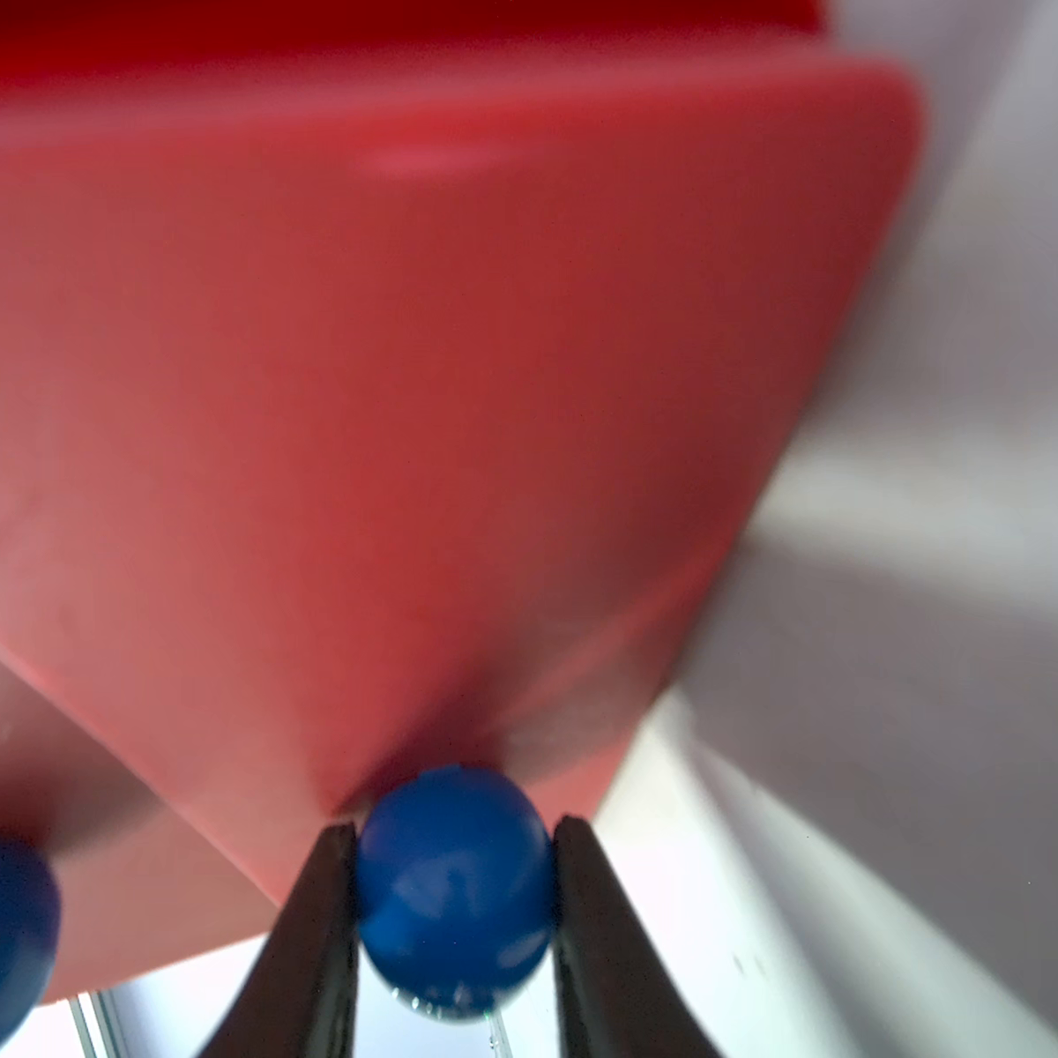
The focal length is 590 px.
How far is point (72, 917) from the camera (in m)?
0.124
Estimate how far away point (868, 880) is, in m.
0.060
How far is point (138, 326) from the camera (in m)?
0.043
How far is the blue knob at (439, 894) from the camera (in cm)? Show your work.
True span ≈ 2.5 cm
Opposite edges: (358, 899), (555, 889)
Apparent span = sqrt((555 - 358)^2 + (899 - 889)^2) = 197 px
Distance from the camera = focal length * true span / apparent span = 590 * 2.5 / 197 = 7.5 cm
